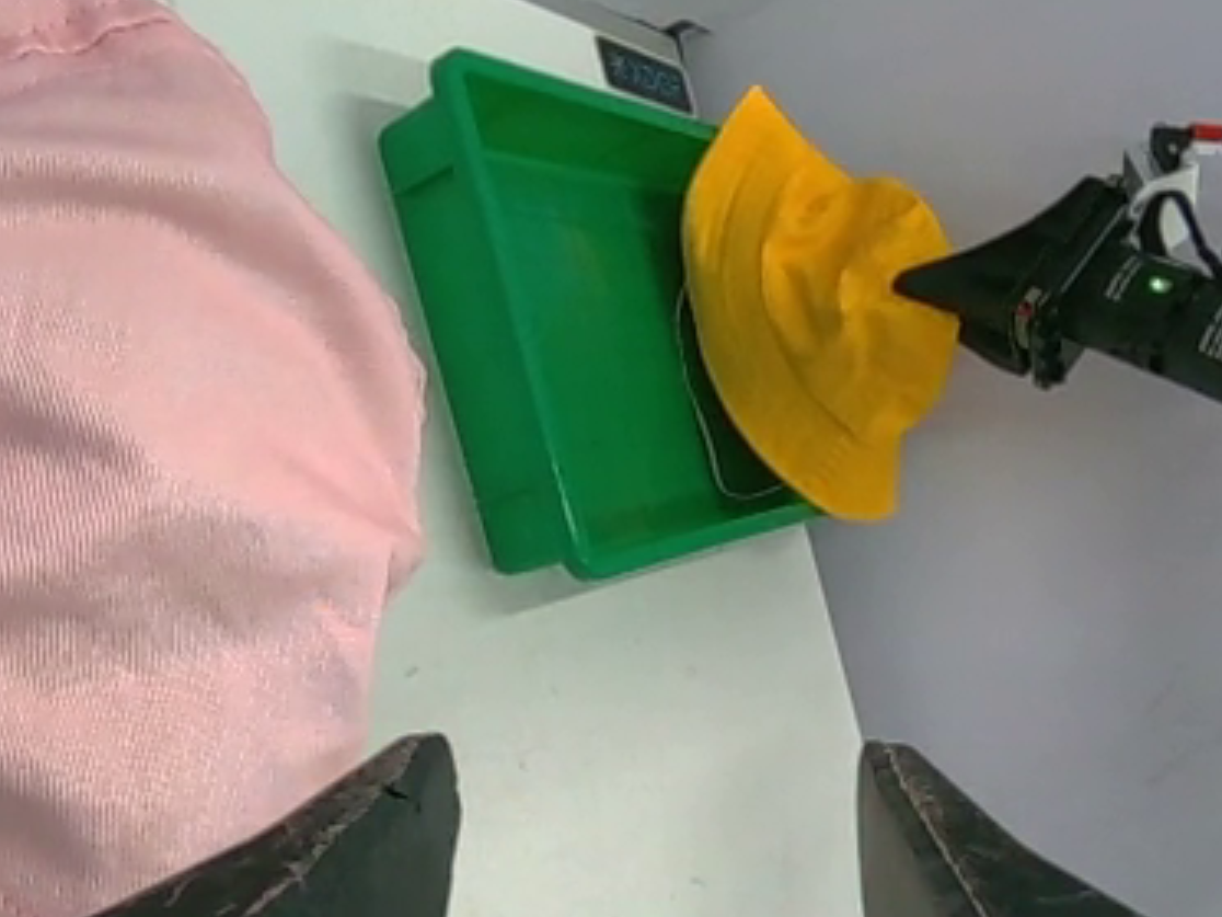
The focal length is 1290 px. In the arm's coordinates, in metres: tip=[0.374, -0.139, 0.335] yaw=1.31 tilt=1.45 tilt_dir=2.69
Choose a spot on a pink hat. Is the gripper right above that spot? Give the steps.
Pink hat: at (47, 412)
Where the gripper would land: left of the picture
Error right in the picture ≈ -0.047 m (measured parallel to the ground, though from here the point appears right of the landing spot)
Error up in the picture ≈ 0.048 m
Picture right, in the arm's axes = (cos(yaw), sin(yaw)) = (cos(1.31), sin(1.31)) = (0.258, 0.966)
Picture up, in the arm's axes = (-sin(yaw), cos(yaw)) = (-0.966, 0.258)
Move = error right × picture right + error up × picture up = -0.047 × (0.258, 0.966) + 0.048 × (-0.966, 0.258) = (-0.058, -0.033) m
New position = tip + move = (0.374, -0.139) + (-0.058, -0.033) = (0.316, -0.172) m
Length of the move = √((-0.058)² + (-0.033)²) = 0.067 m
Lined up (within 0.02 m)? 0.067 ≥ 0.02, so no
